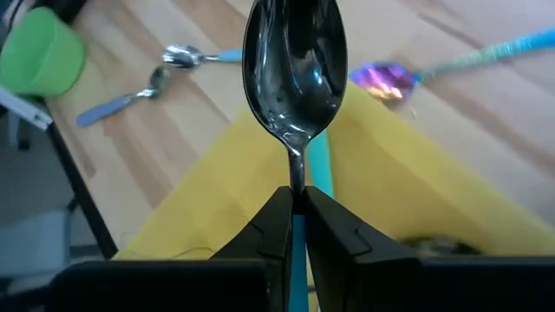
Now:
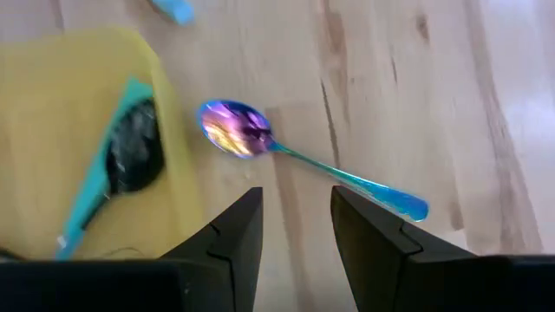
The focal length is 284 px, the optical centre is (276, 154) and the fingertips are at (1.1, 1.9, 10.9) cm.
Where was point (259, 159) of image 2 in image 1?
[415, 94]
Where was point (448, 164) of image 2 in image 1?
out of view
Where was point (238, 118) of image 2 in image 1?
[384, 76]
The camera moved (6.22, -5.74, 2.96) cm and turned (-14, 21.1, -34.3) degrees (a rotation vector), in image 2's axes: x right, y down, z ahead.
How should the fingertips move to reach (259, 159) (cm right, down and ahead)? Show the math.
In image 1: (415, 94)
Lens distortion: small
With the camera's turn undone = (415, 94) rotated by (14, -21.1, 34.3) degrees = (337, 88)
Parallax in x = 337 - 259 = 78 px
Pixels from centre = 337 - 276 = 61 px
Depth = (focal length * move right - pixels from centre * move ahead) / parallax = (284 * 6.22 - 61 * 2.96) / 78 = (1766.48 - 180.56) / 78 = 1585.92 / 78 = 20.3 cm
Right of the camera = (x - centre x) * depth / focal length = (259 - 276) * 20.3 / 284 = -1.2 cm
Down from the camera = (y - centre y) * depth / focal length = (159 - 154) * 20.3 / 284 = 0.4 cm
From the fingertips = (right, down, depth) - fingertips = (-1.2, 0.4, 20.3) - (1.1, 1.9, 10.9) = (-2.3, -1.5, 9.4) cm
Between the fingers? no
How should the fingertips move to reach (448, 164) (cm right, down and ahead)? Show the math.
In image 1: out of view, so can't triangulate
Depth by eye ~ 20.9 cm
Right of the camera ~ 12.9 cm
Down from the camera ~ 0.7 cm
From the fingertips = (right, down, depth) - fingertips = (12.9, 0.7, 20.9) - (1.1, 1.9, 10.9) = (11.8, -1.2, 10.0) cm
Between the fingers? no
